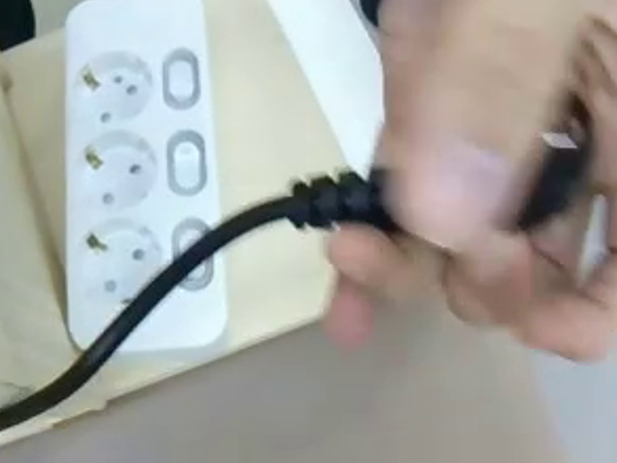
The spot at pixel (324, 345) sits 0.408 m from the camera.
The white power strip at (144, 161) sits 0.340 m from the camera.
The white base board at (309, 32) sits 0.401 m from the camera.
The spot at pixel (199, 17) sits 0.360 m from the camera.
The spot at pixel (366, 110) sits 0.388 m from the camera.
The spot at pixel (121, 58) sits 0.354 m from the camera.
